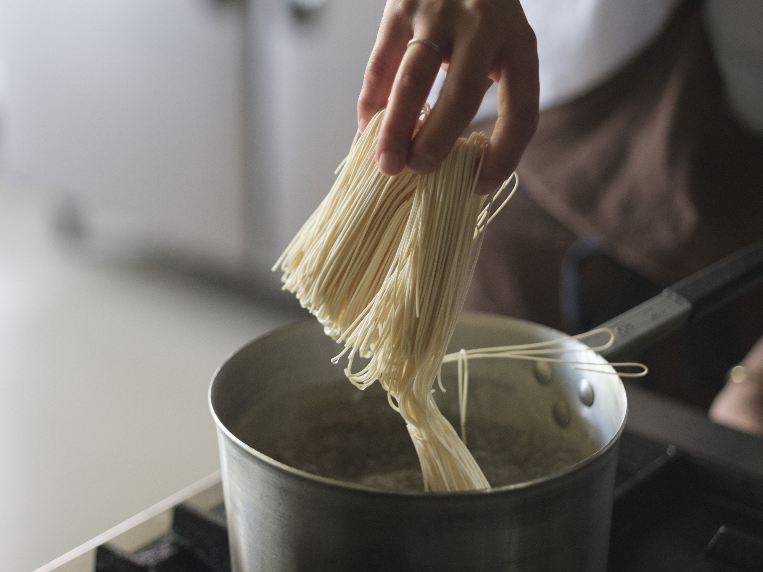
In this picture, how far from the camera is the dried noodle bundle? Answer in a sentence.

The camera is 0.572 metres from the dried noodle bundle.

If I'm looking through this camera, how far away is the pot rim? Tell me briefly.

Depth: 0.471 metres.

Please report the distance between the lens and point (406, 147). Tell me briefly.

0.540 metres or so.

Could you tell me how far apart the dried noodle bundle near (396, 283) and the pot rim near (383, 491) really are? Tell me briefly.

Looks like 0.133 metres.

Determine whether point (473, 76) is positioned at a distance of less than 0.8 metres from the camera.

Yes

What's the spatial distance between point (406, 147) and point (473, 76)? Answer in a sentence.

I'd say 0.045 metres.

